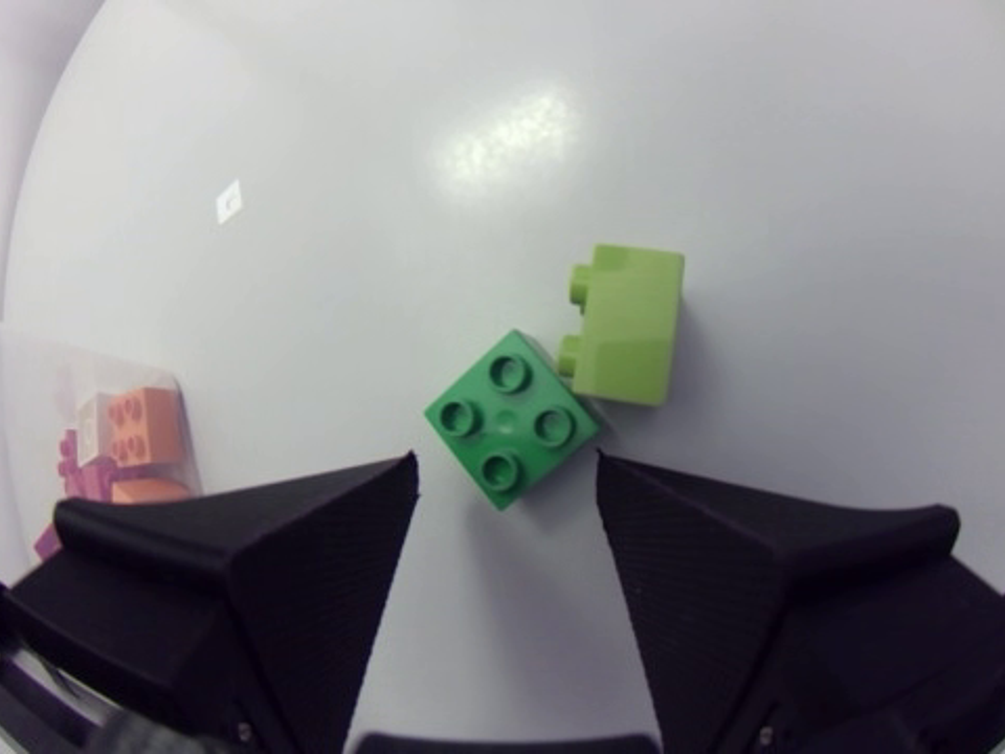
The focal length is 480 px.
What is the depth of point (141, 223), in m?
0.199
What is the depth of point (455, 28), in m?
0.151
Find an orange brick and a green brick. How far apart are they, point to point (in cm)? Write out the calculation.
Orange brick: pixel (141, 409), depth ≈ 14.4 cm
Green brick: pixel (509, 417), depth ≈ 10.5 cm
Offset across the image ≈ 14.3 cm
Depth offset = 14.4 - 10.5 = 3.9 cm
Total distance = sqrt(offset across the image^2 + depth offset^2) = sqrt(14.3^2 + 3.9^2) = 14.8 cm
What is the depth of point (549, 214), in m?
0.132
